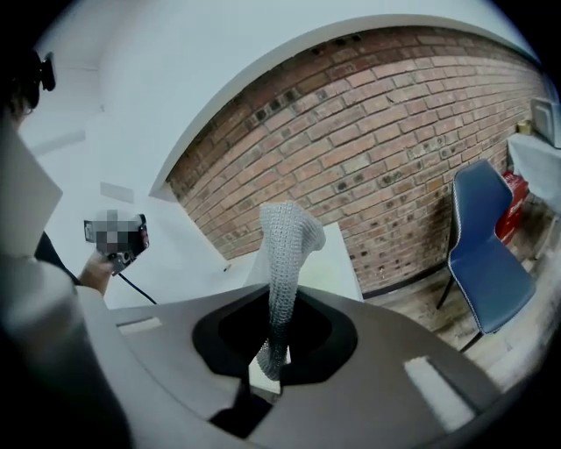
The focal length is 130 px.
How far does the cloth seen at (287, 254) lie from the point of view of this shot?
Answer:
~85 millimeters
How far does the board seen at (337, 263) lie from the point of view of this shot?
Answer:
~409 millimeters
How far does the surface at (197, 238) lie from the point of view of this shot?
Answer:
~810 millimeters
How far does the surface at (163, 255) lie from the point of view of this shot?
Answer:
~599 millimeters
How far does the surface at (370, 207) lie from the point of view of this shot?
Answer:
~534 millimeters
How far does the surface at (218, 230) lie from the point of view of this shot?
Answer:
~795 millimeters
